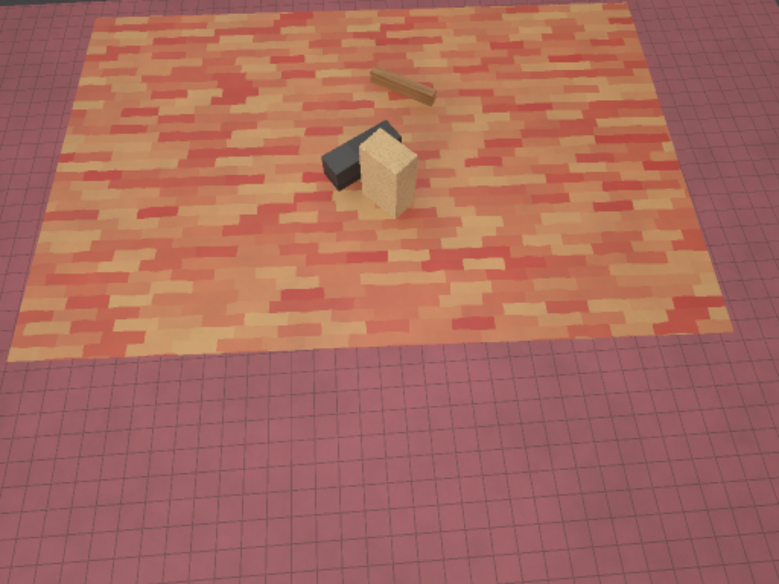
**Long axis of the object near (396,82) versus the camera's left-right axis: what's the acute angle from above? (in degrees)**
approximately 28 degrees

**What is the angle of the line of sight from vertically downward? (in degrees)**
approximately 23 degrees

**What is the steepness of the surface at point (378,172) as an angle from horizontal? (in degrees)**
approximately 89 degrees

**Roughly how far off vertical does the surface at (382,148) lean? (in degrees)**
approximately 90 degrees

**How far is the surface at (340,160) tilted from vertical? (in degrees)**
approximately 89 degrees

